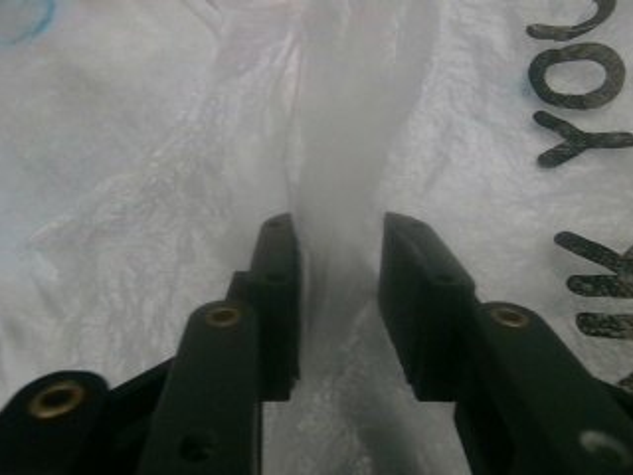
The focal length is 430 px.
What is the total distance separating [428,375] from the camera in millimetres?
76

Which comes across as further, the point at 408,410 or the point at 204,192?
the point at 204,192

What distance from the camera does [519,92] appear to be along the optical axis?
136 millimetres

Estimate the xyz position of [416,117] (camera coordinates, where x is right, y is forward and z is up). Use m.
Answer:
(0.031, 0.134, 0.037)

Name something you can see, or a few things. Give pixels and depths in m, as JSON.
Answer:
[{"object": "bag", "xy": [339, 119], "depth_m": 0.126}]

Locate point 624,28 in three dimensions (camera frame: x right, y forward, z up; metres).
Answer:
(0.101, 0.142, 0.069)

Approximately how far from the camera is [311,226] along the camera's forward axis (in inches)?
4.12

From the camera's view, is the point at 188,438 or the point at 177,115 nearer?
the point at 188,438

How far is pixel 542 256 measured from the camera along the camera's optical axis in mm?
110

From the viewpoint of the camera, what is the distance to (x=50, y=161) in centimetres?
13.6

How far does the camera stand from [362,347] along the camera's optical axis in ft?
0.300

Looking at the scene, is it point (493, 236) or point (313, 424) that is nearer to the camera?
point (313, 424)

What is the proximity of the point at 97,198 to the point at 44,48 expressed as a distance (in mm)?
81

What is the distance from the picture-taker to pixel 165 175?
0.131 metres

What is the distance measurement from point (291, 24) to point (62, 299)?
0.402 ft

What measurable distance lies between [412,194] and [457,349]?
0.057m

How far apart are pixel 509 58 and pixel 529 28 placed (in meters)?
0.016

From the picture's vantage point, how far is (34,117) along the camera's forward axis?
0.476 ft
